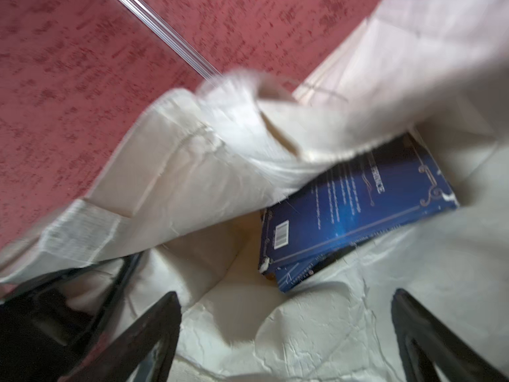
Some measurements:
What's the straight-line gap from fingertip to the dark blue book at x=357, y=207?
14.4cm

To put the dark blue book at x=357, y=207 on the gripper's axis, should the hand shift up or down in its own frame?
down

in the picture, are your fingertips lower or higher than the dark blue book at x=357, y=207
lower

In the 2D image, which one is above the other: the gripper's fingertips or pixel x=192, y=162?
pixel x=192, y=162

